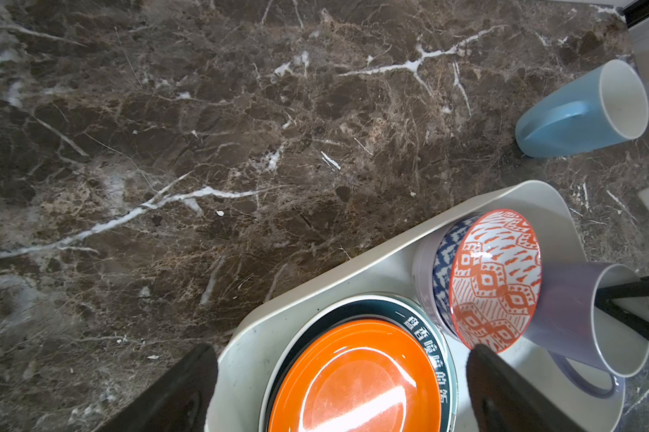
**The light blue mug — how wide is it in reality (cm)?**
7.8 cm

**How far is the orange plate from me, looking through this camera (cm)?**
22.1 cm

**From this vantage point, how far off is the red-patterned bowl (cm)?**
27.0 cm

